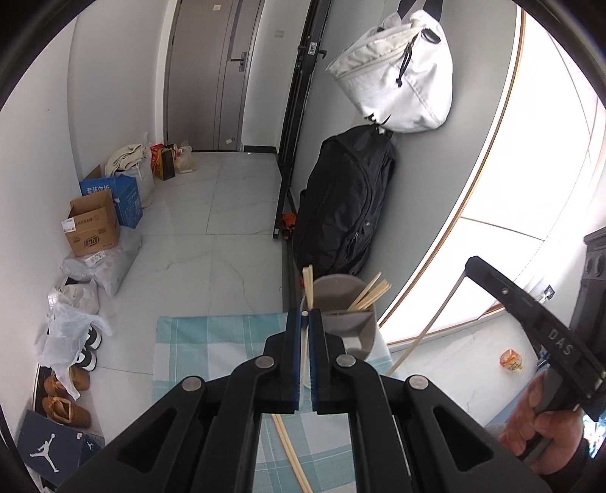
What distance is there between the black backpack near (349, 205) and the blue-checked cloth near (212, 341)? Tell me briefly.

About 38.7 cm.

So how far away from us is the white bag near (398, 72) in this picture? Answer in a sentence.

The camera is 26.1 cm from the white bag near (398, 72).

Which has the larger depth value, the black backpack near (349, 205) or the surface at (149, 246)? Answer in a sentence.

My answer is the surface at (149, 246).

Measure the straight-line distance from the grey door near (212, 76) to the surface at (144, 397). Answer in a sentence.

It comes to 246.4 cm.

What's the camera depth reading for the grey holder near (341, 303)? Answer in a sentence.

It's 34.4 cm away.

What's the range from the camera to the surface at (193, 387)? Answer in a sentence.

That's 6.1 cm.

